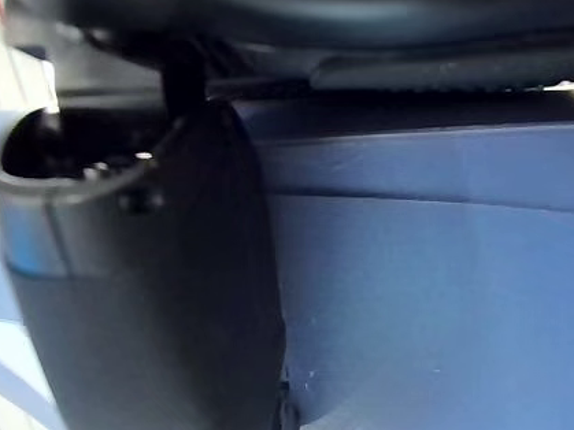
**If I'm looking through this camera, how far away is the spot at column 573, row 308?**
Roughly 6.4cm.

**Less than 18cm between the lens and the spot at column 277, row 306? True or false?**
true

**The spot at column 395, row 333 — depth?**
About 7.7cm from the camera.

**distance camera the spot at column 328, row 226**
It's about 6.8cm away.

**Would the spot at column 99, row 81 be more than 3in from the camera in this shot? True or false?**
false

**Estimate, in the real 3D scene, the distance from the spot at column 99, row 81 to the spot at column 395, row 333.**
Somewhere around 6.3cm.

